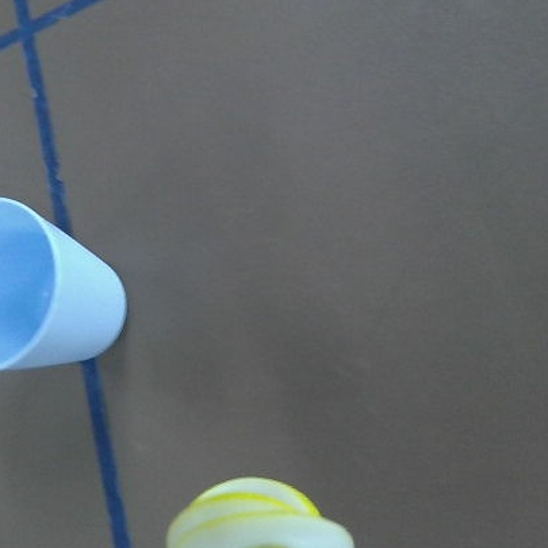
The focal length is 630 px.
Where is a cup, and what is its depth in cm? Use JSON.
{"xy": [8, 295], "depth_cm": 32.7}
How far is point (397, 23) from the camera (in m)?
0.312
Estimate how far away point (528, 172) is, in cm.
28.0
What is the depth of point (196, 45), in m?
0.350
